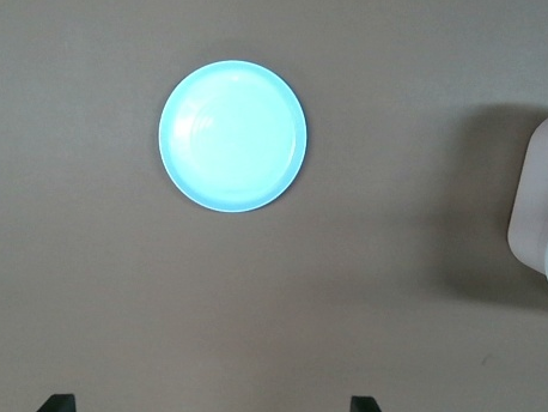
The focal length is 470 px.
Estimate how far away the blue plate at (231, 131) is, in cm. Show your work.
True size ≈ 18.5 cm
Edges: (232, 61), (232, 211)
Apparent size = 211 - 61 = 150 px
Distance from the camera = focal length × true size / apparent size = 470 × 18.5 / 150 = 58.0 cm
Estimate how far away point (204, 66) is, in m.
0.58
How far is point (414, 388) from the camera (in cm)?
65.4
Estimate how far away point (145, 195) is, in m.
0.62
